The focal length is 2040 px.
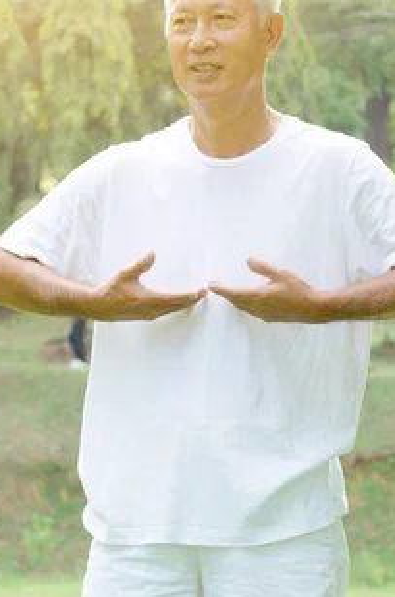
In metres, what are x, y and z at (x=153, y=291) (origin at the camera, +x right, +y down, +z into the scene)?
(-0.06, -0.01, 2.92)

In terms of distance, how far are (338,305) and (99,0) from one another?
10850mm

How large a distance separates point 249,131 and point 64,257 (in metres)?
0.35

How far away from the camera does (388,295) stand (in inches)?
116

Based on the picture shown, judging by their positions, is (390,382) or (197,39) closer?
(197,39)

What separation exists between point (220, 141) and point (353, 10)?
1515cm

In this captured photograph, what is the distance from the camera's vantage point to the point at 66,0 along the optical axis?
13631 mm

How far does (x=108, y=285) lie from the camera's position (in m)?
2.92

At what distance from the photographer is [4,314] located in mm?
20827

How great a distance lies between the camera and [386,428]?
44.7 feet

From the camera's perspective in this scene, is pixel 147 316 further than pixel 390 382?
No

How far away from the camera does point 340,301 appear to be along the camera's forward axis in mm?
2923

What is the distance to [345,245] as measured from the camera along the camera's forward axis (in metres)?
3.07

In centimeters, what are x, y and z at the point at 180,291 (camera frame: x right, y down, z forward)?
(-3, -1, 299)

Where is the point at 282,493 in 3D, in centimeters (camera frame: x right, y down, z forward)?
(12, 29, 299)

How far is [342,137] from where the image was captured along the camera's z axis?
3.10 meters

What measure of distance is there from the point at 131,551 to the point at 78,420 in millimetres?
11060

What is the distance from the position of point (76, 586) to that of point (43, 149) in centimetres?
429

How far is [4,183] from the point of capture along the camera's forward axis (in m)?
13.6

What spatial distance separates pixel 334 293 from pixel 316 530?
0.36m
